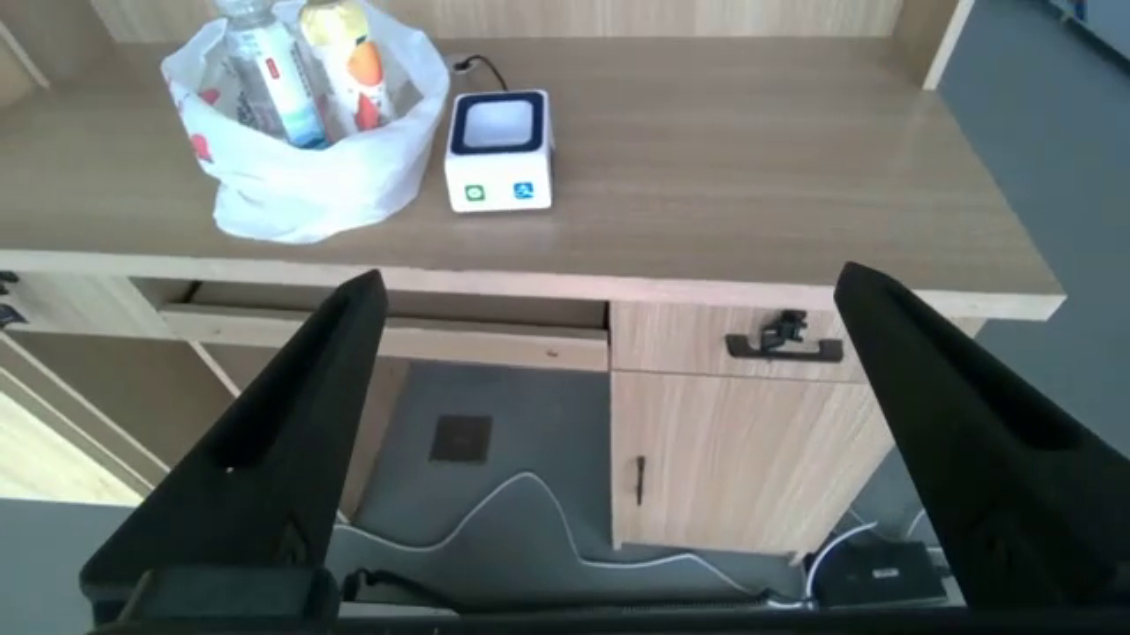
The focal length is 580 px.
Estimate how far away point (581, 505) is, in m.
1.056
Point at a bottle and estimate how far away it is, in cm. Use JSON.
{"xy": [265, 53], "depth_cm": 47.4}
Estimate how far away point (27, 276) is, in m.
0.615
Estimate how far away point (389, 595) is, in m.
0.978
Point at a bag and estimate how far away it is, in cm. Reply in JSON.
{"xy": [301, 194], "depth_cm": 51.1}
